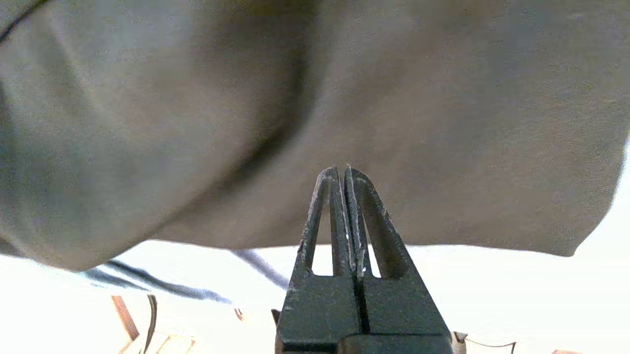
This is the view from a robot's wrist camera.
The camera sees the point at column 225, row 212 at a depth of 19.9 cm.
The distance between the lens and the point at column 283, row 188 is 17.9 cm.
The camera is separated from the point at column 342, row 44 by 12.9 cm.
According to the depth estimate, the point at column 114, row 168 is 18.4 cm from the camera.
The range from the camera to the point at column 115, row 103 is 15.7 cm.
